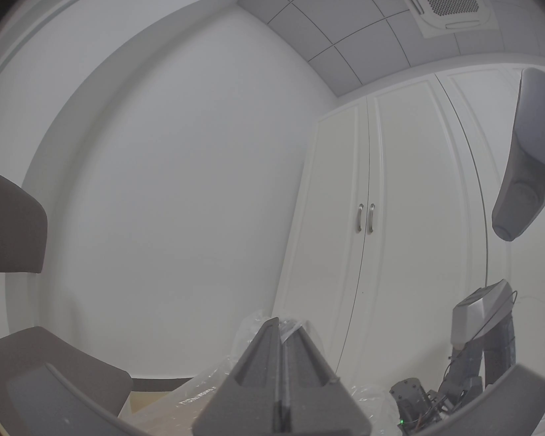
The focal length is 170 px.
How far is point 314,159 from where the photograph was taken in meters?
0.926

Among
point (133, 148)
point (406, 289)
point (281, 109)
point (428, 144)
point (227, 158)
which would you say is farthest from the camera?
point (281, 109)

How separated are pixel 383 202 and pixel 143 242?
970 mm

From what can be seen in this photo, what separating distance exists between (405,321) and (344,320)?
209 millimetres

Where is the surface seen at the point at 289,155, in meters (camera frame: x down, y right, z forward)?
(-0.464, 0.123, 1.224)

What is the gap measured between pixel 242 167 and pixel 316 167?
0.417 meters

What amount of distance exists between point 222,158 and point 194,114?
11.28 inches

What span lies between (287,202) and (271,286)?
568 mm

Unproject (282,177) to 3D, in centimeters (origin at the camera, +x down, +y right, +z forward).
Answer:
(-27.8, 6.4, 115.9)

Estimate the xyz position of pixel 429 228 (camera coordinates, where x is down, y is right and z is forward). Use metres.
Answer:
(0.023, 0.479, 0.400)

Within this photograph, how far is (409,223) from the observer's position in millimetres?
455

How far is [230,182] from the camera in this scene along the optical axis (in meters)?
0.918

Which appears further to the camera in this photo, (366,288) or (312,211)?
(312,211)

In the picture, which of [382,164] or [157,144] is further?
[157,144]

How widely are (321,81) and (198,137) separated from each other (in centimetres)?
171.7

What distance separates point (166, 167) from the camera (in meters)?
0.714

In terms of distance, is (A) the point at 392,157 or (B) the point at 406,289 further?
(A) the point at 392,157

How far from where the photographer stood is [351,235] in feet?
1.991

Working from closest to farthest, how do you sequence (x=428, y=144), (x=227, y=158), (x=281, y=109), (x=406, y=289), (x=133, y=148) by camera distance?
(x=406, y=289)
(x=428, y=144)
(x=133, y=148)
(x=227, y=158)
(x=281, y=109)

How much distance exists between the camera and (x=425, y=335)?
301 mm

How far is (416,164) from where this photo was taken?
484 millimetres

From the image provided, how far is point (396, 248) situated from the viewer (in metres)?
0.464

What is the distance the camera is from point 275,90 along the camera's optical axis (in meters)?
1.190
